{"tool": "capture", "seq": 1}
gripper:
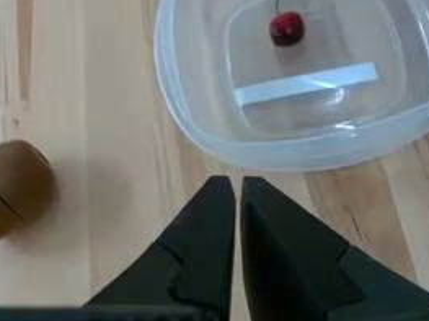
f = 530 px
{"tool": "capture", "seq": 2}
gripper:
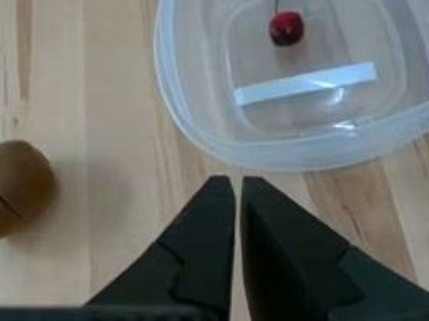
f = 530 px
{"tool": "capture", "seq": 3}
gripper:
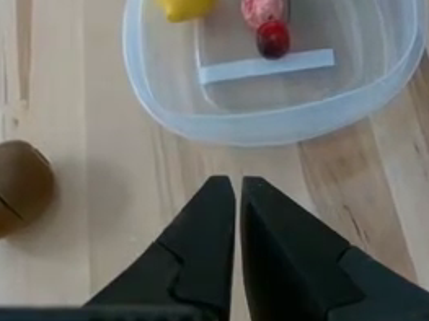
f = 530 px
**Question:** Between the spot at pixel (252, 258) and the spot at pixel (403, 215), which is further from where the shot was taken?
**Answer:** spot at pixel (403, 215)

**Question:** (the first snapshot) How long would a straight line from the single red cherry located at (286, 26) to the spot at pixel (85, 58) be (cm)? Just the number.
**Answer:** 14.8

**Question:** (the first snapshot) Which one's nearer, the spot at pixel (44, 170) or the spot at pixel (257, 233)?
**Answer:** spot at pixel (257, 233)

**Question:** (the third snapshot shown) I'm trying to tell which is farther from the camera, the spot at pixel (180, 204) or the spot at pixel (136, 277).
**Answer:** spot at pixel (180, 204)

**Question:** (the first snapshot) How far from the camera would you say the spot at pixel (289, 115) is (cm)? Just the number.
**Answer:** 32.7

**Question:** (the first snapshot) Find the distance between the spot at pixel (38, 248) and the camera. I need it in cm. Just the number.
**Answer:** 33.2

